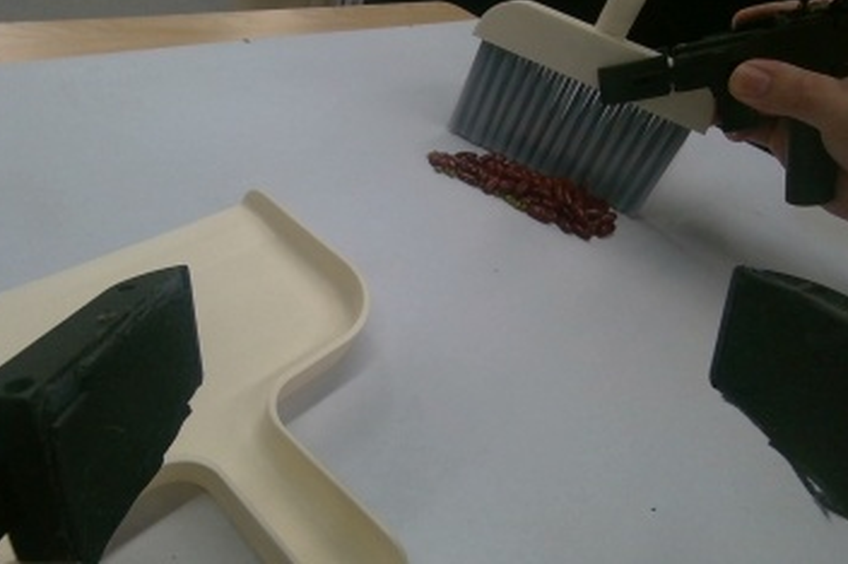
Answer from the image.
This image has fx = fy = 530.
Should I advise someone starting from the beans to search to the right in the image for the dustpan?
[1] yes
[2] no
[2]
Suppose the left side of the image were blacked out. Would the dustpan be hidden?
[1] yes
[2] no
[1]
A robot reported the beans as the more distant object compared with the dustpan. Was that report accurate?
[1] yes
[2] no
[1]
